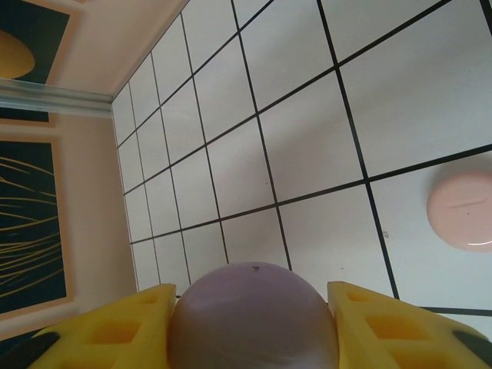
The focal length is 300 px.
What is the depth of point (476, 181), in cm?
17.6
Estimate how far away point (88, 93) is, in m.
0.66
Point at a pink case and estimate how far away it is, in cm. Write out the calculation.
Pixel: (461, 211)
Endpoints: (459, 174), (459, 248)
Size in the image = 248 - 174 = 74 px
Physical size ~ 4.5 cm
Depth = focal length * physical size / size in the image = 300 * 4.5 / 74 = 18.2 cm
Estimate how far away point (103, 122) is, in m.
0.69
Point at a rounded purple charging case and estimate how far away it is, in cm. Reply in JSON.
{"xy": [254, 318], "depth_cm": 7.5}
